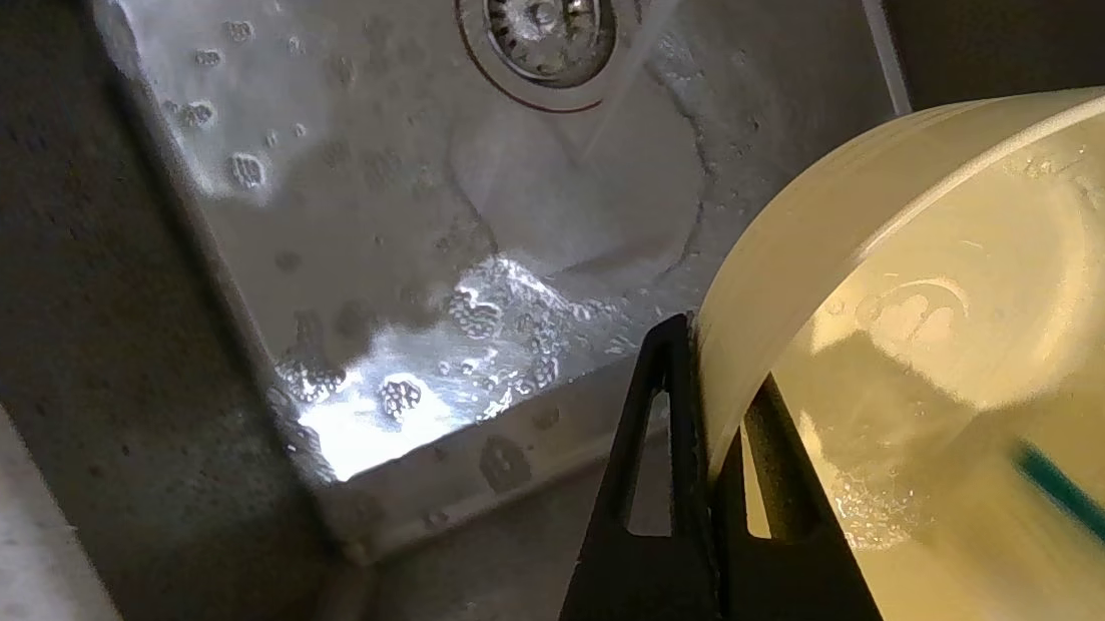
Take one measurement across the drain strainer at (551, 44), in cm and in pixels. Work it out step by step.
Actual span ≈ 7.6 cm
Edges: (493, 44), (613, 44)
Span in the image = 613 - 493 = 120 px
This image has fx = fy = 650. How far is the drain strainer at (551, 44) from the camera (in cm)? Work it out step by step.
Depth = focal length * actual span / span in the image = 650 * 7.6 / 120 = 41.2 cm
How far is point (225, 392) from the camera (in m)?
0.313
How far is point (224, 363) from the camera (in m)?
0.329
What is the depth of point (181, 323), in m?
0.296
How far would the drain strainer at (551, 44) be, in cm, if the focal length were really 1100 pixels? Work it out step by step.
Depth = focal length * actual span / span in the image = 1100 * 7.6 / 120 = 69.7 cm
